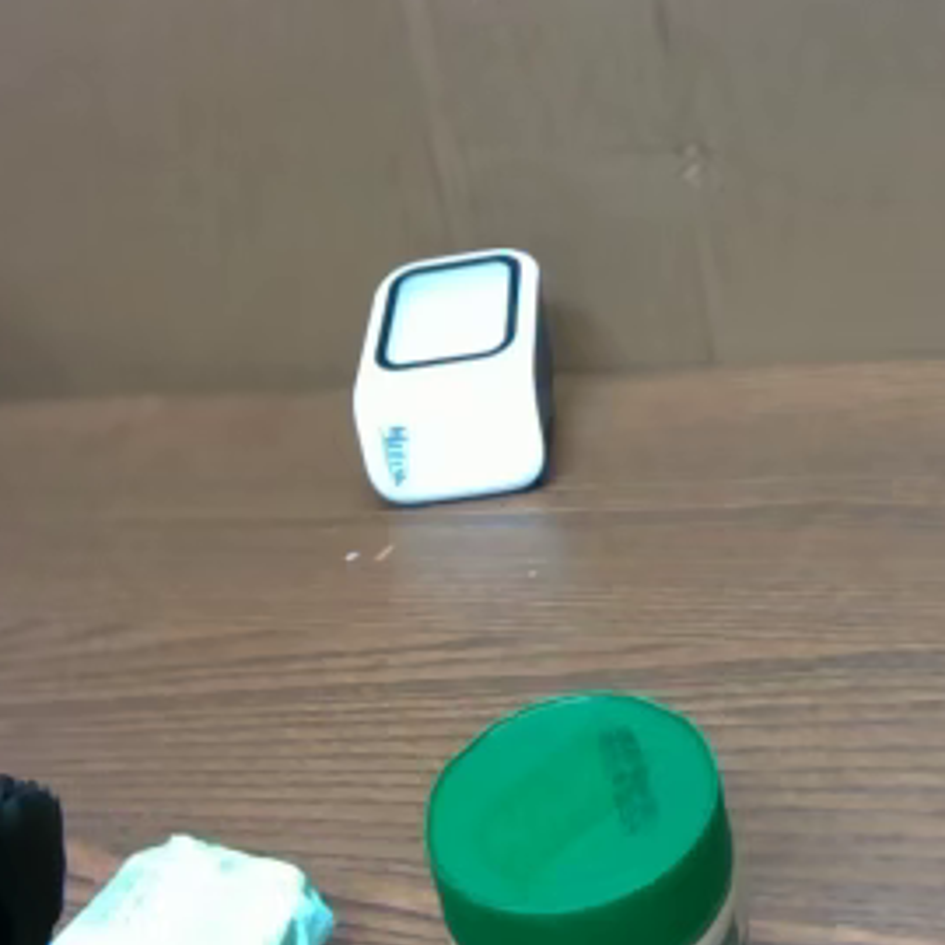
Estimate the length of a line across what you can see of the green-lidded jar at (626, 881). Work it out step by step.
Physical span ≈ 6.1 cm
Edges: (442, 908), (733, 867)
Span in pixels = √((733 - 442)² + (908 - 867)²) = 294 px
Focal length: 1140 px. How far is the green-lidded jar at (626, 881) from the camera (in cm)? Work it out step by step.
Distance from the camera = focal length × physical span / span in pixels = 1140 × 6.1 / 294 = 23.7 cm
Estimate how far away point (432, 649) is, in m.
0.447
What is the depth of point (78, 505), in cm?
63.6
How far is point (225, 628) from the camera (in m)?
0.488
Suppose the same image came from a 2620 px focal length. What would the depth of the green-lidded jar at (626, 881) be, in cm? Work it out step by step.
Distance from the camera = focal length × physical span / span in pixels = 2620 × 6.1 / 294 = 54.4 cm
